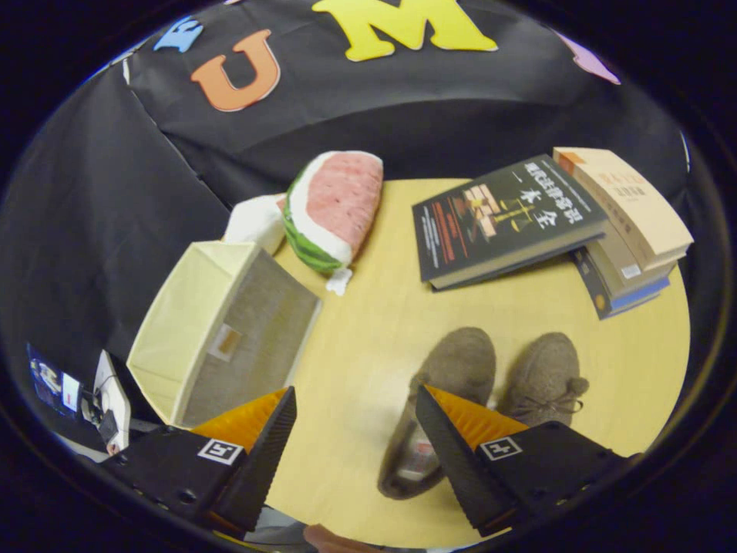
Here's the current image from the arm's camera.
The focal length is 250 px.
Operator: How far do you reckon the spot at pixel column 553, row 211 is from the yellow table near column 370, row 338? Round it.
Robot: 32 cm
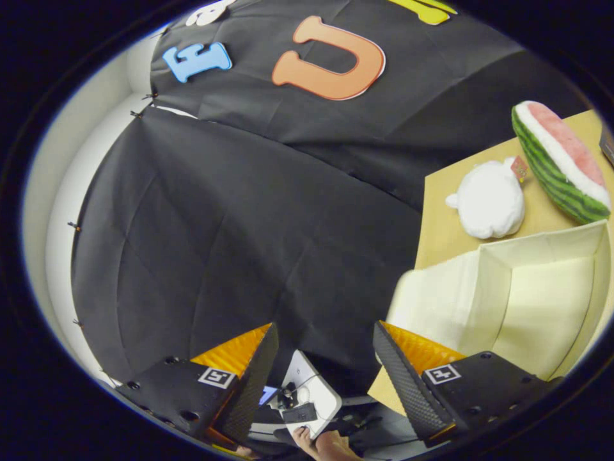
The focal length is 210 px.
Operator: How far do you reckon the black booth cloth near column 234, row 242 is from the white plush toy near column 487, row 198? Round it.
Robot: 83 cm
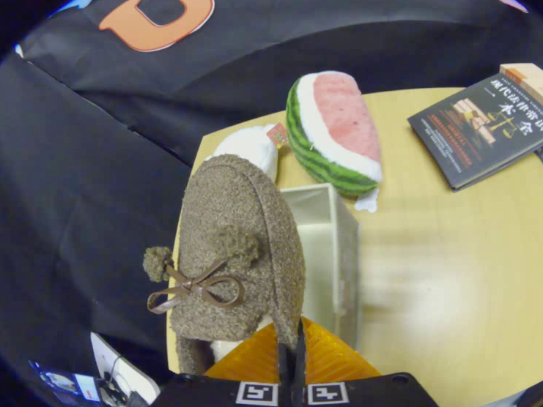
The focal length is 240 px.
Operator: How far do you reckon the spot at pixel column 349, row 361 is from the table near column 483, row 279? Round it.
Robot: 32 cm
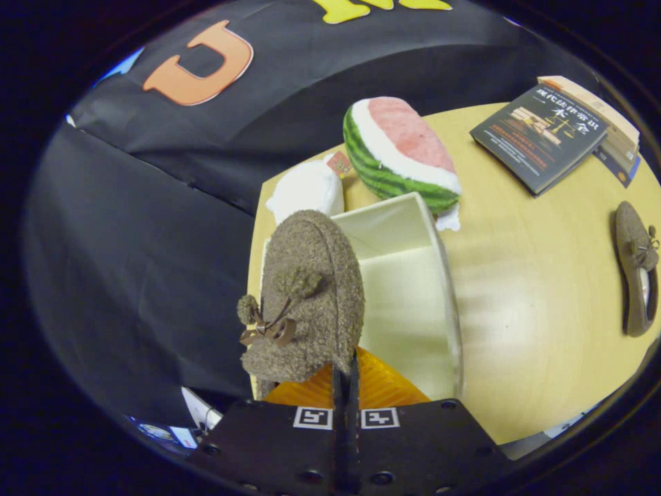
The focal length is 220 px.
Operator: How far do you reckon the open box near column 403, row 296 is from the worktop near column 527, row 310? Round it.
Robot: 19 cm
